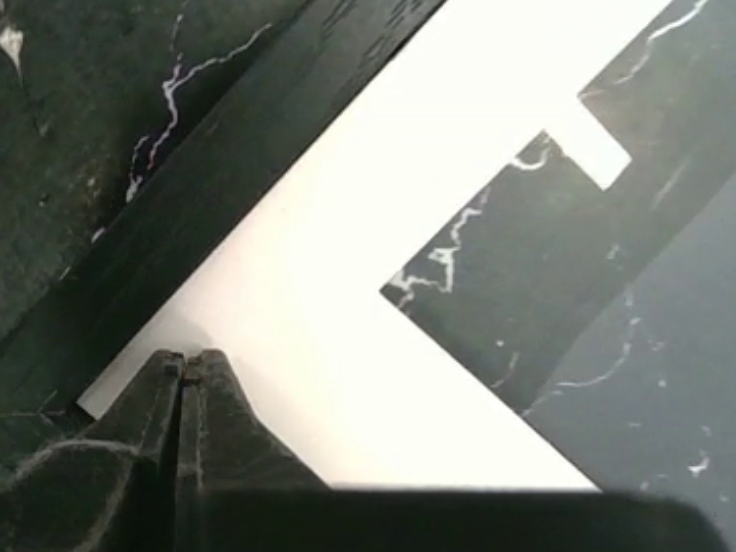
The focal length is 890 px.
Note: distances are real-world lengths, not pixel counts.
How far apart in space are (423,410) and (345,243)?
0.114 ft

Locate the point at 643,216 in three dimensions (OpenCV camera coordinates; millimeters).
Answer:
(47, -10, 163)

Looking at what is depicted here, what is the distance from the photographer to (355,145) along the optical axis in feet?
0.497

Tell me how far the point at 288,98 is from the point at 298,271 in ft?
0.100

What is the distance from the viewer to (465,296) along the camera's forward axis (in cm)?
16.3

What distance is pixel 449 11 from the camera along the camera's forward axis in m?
0.148

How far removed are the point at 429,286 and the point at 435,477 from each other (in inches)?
1.45

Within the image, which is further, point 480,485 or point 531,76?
point 480,485

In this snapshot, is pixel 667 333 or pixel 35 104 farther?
pixel 667 333

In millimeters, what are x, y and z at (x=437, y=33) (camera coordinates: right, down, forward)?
(11, -40, 149)

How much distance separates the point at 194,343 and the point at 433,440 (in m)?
0.048

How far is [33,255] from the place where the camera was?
153 millimetres

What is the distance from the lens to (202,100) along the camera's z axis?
0.150 m

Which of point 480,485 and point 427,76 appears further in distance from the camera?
point 480,485

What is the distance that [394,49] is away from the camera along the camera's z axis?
14.7 cm

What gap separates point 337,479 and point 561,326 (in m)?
0.050

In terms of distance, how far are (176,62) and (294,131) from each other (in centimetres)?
2.4

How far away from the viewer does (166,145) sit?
5.94 inches

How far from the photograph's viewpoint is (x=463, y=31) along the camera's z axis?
14.9cm

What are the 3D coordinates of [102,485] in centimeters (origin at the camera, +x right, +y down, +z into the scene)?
(-2.6, 2.1, 8.4)

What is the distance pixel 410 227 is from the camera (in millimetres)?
157
